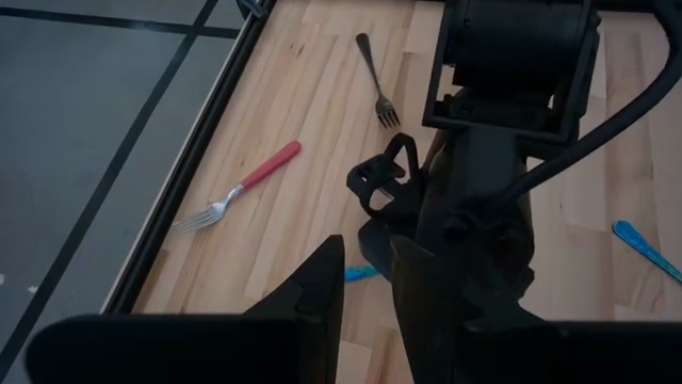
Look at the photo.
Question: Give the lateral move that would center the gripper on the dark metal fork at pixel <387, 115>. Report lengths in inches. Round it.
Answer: Roughly 2in to the right.

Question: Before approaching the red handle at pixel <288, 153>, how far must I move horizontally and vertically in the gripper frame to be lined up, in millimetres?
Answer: Shift 87mm to the left and 52mm down.

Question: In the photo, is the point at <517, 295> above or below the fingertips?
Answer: In the photo, the point at <517, 295> is below the fingertips.

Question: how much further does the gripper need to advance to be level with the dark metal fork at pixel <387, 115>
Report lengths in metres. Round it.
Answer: Still 0.39m.

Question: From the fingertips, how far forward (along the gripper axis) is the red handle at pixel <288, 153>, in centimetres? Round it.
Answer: About 37cm.

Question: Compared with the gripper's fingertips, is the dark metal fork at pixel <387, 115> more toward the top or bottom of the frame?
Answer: The dark metal fork at pixel <387, 115> is nearer the top of the frame than the gripper's fingertips.

